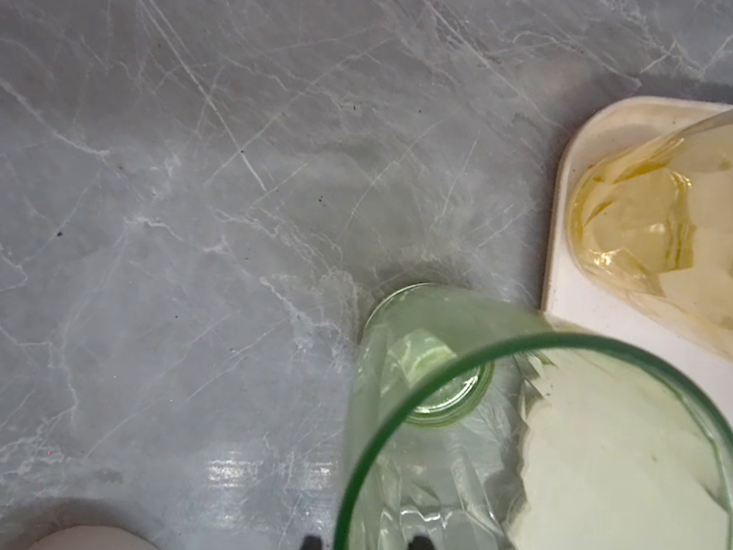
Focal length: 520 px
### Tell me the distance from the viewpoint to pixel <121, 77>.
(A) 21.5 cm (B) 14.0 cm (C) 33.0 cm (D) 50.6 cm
A

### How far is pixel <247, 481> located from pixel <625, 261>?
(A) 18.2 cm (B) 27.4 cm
A

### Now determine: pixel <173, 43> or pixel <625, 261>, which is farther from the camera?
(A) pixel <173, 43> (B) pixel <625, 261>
A

